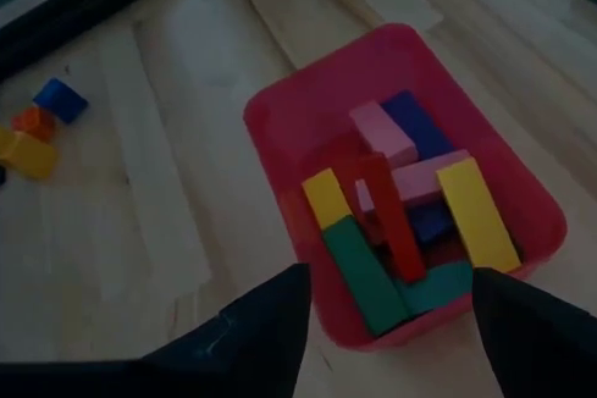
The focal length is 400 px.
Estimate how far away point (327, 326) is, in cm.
18.8
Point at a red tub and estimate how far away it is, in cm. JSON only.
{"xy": [297, 119], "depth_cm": 29.1}
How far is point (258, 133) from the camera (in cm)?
26.2
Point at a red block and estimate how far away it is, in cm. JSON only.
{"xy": [375, 169], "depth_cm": 22.4}
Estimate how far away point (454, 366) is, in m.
0.229
